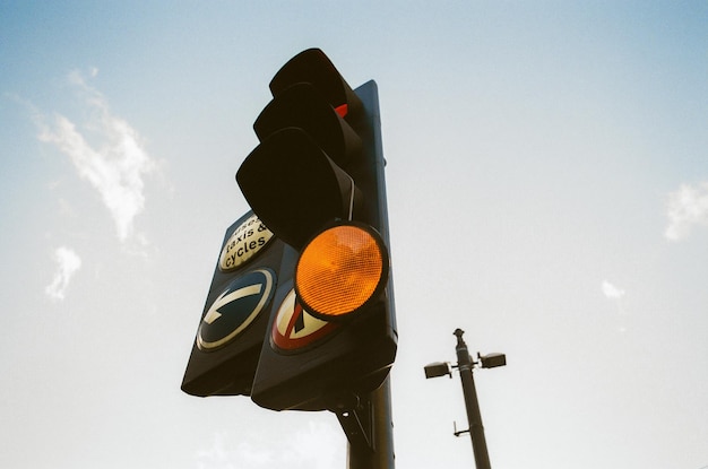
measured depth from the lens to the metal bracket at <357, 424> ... 1.32 m
